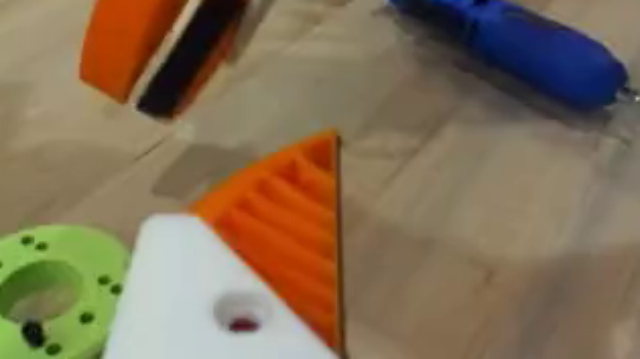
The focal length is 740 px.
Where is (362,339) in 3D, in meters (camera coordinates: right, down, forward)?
(0.020, 0.075, 0.350)

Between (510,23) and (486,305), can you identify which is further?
(510,23)

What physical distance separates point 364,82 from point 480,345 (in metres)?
0.22

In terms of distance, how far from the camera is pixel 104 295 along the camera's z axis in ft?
1.12

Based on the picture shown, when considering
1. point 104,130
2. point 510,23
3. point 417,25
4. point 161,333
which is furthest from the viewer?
point 417,25

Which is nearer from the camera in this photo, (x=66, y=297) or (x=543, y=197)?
(x=66, y=297)

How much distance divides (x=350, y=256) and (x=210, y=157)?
0.11 m

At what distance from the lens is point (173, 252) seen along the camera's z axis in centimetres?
16.1

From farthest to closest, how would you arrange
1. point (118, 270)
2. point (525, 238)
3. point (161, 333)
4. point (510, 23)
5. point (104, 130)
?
point (510, 23) > point (104, 130) > point (525, 238) > point (118, 270) > point (161, 333)

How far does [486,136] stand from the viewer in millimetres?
469

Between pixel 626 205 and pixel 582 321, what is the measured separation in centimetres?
9.5

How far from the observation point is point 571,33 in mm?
483

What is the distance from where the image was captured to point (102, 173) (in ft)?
1.42

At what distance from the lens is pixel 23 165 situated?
43.8cm

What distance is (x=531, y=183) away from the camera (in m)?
0.44

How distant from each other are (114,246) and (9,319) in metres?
0.06

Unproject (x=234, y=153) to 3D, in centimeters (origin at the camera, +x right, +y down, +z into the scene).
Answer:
(-5.2, -1.6, 45.0)

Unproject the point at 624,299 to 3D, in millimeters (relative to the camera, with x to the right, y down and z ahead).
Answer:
(153, 60, 372)

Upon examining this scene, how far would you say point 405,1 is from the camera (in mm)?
566

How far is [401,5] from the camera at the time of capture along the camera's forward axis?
571 millimetres

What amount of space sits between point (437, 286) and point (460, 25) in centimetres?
22.8

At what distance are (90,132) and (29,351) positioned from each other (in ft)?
0.57

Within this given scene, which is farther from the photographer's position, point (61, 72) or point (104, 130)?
point (61, 72)
